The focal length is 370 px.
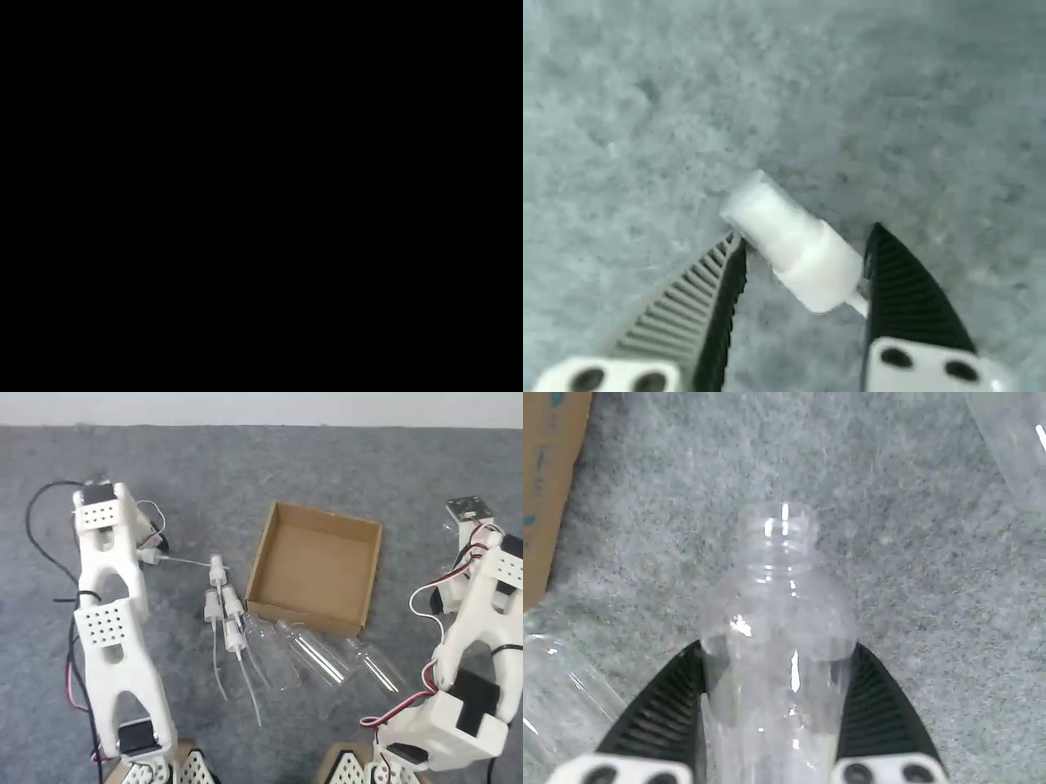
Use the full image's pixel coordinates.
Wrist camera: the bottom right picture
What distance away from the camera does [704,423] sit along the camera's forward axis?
15.6 cm

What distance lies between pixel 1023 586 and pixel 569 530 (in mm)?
220

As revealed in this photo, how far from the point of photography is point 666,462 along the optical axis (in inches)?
6.31

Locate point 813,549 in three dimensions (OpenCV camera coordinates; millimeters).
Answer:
(10, -18, 168)

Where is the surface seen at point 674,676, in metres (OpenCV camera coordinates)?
(-0.034, 0.026, 0.109)

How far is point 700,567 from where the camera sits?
0.576ft

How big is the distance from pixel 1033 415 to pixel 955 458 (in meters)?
0.04

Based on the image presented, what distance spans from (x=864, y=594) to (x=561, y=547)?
14.5 centimetres

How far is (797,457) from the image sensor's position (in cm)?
16.1

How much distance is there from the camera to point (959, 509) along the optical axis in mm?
172

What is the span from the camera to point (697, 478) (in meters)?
0.16

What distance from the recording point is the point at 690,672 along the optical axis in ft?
0.37

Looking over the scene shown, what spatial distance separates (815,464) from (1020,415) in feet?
0.30

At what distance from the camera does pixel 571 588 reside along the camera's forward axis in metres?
0.18

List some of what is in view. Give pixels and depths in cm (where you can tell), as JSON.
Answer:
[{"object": "cardboard box", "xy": [547, 473], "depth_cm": 13.6}, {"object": "clear held bottle", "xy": [775, 588]}]
